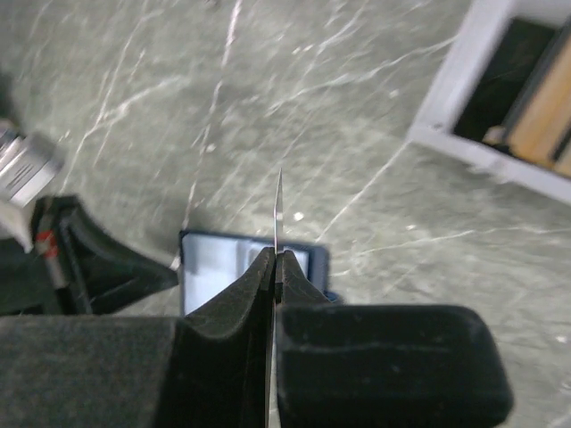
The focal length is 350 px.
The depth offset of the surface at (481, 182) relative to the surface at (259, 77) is -56 mm.
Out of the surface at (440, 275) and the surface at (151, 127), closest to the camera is the surface at (440, 275).
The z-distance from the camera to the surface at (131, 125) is 381 mm.
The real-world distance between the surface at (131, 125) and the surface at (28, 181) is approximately 177 mm.
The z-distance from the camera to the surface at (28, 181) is 222 mm.
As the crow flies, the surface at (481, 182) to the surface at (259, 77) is 208 mm.
